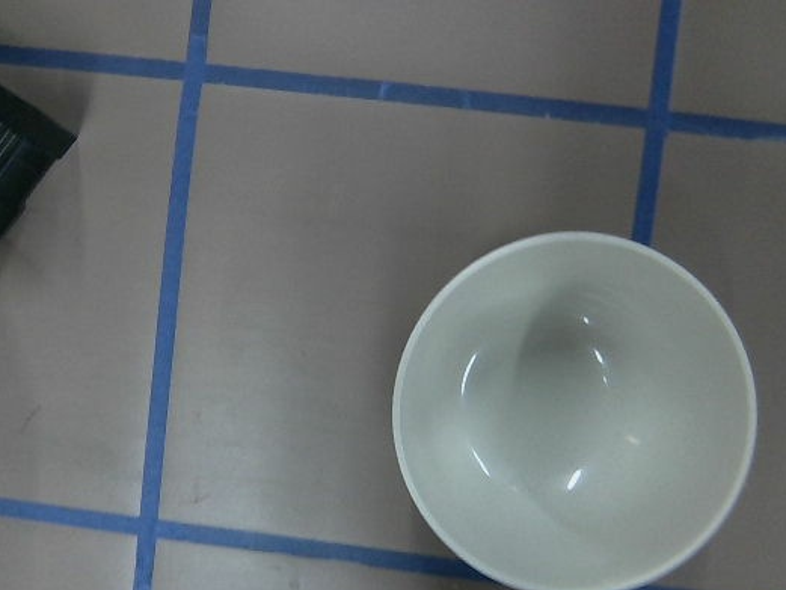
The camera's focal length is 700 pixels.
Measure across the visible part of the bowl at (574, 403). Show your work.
True span ≈ 14.9 cm
Edge pixels: (393, 414), (755, 414)
Span in the image = 755 - 393 = 362 px
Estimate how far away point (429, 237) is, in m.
0.360
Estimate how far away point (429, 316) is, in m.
0.296
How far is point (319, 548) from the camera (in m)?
0.371
